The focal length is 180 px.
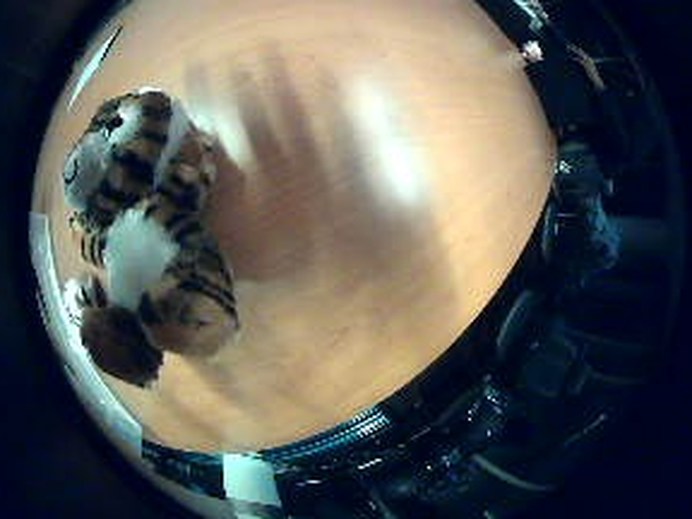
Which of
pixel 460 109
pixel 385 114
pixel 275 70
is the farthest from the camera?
pixel 460 109

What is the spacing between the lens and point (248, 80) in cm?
8.4

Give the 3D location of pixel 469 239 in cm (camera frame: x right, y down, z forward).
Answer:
(14.7, -1.9, 18.6)

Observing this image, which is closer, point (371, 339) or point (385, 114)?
point (385, 114)

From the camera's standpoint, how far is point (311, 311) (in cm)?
14.1

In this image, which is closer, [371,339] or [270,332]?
[270,332]

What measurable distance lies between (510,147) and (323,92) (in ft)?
1.081

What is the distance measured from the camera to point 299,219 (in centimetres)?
12.3

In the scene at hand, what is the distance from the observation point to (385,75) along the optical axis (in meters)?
0.113

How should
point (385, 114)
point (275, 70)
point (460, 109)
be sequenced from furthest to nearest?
point (460, 109) > point (385, 114) > point (275, 70)

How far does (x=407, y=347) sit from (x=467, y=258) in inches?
4.89

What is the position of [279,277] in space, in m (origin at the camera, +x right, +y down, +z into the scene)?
(-0.048, 0.014, 0.128)

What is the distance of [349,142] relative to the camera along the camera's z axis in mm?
121

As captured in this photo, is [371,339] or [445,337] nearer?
[371,339]

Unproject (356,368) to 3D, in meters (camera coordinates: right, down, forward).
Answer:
(0.009, 0.110, 0.169)

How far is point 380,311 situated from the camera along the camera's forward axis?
0.162 meters

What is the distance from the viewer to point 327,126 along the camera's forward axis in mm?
113

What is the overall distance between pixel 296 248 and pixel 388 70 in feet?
0.627

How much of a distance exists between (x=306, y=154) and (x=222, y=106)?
0.256 feet

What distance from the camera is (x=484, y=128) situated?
0.166m

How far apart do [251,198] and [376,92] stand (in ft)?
0.462

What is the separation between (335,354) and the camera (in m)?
0.157

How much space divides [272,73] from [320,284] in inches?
6.87
